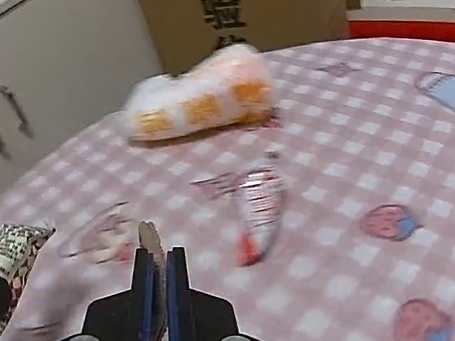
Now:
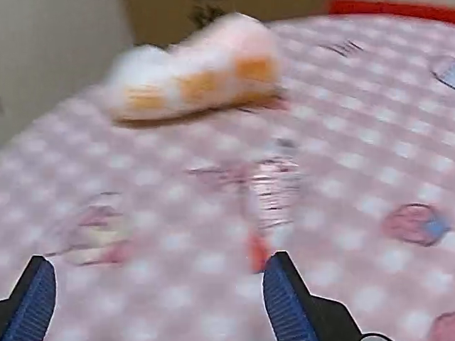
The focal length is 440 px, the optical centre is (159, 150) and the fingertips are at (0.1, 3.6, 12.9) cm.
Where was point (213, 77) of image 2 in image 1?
[213, 101]
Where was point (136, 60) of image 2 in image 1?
[149, 88]
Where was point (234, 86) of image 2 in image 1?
[232, 107]
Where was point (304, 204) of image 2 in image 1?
[288, 208]
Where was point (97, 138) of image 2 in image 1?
[114, 157]
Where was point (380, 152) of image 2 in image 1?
[362, 161]
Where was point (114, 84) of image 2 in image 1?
[130, 110]
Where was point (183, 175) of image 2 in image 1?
[186, 187]
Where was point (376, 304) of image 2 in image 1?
[347, 292]
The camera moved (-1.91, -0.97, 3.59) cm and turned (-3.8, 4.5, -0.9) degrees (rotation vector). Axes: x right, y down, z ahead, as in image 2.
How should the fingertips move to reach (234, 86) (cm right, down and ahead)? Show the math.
Same point in image 1: (232, 107)
Lens distortion: small
Corrected for the turn = (232, 107) rotated by (3.8, -4.5, 0.9) degrees = (198, 79)
Parallax in x = 198 − 234 = -36 px
Pixels from centre = 198 − 159 = 39 px
Depth = (focal length × move right − pixels from centre × move ahead) / parallax = (440 × (-1.91) − 39 × 3.59) / (-36) = (-840.4 − 140.01) / (-36) = -980.41 / (-36) = 27.2 cm
Right of the camera = (x − centre x) × depth / focal length = (234 − 159) × 27.2 / 440 = 4.6 cm
Down from the camera = (y − centre y) × depth / focal length = (86 − 150) × 27.2 / 440 = -4.0 cm
From the fingertips = (right, down, depth) − fingertips = (4.6, -4.0, 27.2) − (0.1, 3.6, 12.9) = (4.5, -7.6, 14.3) cm
Between the fingers? no
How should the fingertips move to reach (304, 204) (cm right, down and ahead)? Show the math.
Same point in image 1: (288, 208)
Lens distortion: small
Corrected for the turn = (288, 208) rotated by (3.8, -4.5, 0.9) degrees = (250, 179)
Parallax in x = 250 − 304 = -54 px
Pixels from centre = 250 − 159 = 91 px
Depth = (focal length × move right − pixels from centre × move ahead) / parallax = (440 × (-1.91) − 91 × 3.59) / (-54) = (-840.4 − 326.69) / (-54) = -1167.09 / (-54) = 21.6 cm
Right of the camera ≈ 7.5 cm
Down from the camera ≈ 2.8 cm
From the fingertips = (right, down, depth) − fingertips = (7.5, 2.8, 21.6) − (0.1, 3.6, 12.9) = (7.4, -0.8, 8.7) cm
Between the fingers? no
